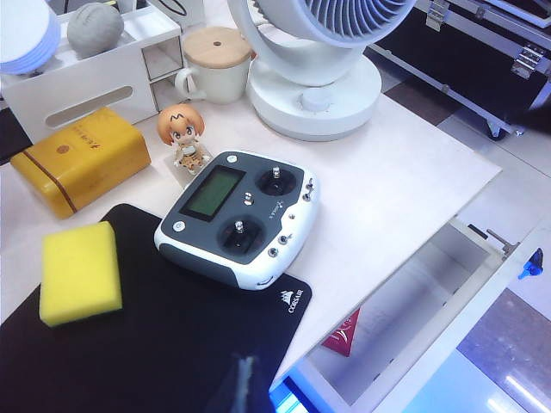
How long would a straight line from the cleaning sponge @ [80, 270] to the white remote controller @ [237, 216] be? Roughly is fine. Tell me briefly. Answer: Estimated: 17 cm.
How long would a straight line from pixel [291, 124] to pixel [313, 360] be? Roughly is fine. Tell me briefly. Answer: Estimated: 34 cm.
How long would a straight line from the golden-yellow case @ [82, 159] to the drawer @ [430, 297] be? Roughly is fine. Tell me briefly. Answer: Estimated: 54 cm.
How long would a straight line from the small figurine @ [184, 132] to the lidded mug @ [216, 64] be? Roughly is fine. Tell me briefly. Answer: Estimated: 15 cm.
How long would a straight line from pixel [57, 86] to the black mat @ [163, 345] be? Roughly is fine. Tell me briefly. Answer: Estimated: 34 cm.
